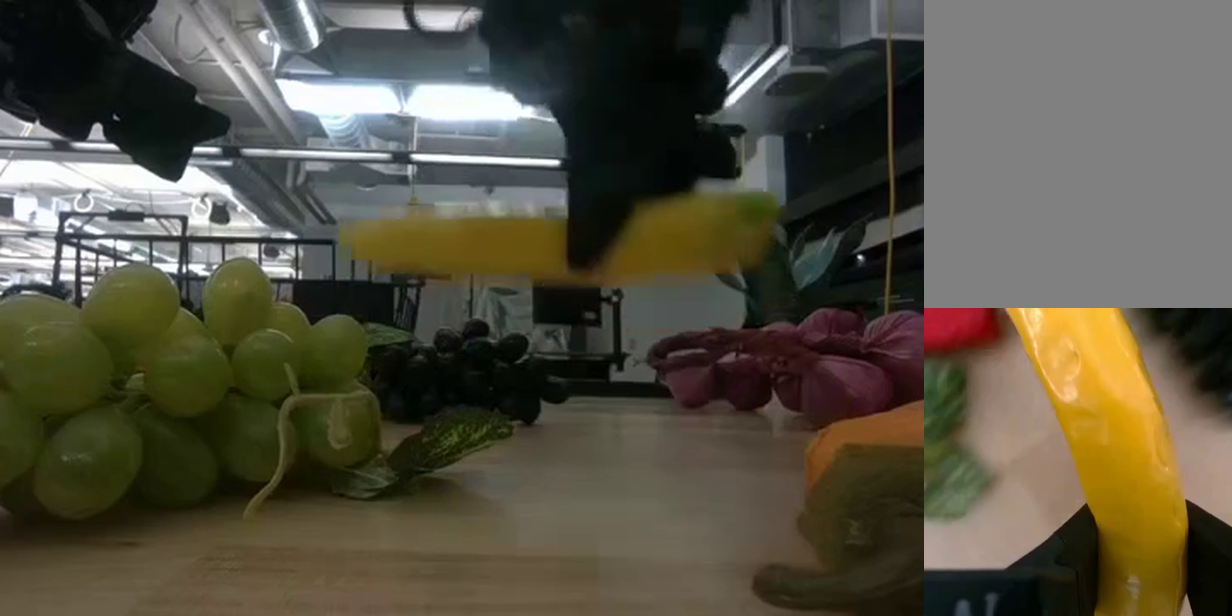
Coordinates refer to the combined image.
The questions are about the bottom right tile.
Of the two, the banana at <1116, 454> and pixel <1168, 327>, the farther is pixel <1168, 327>.
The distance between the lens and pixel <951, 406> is 18 centimetres.
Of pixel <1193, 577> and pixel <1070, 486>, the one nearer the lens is pixel <1193, 577>.
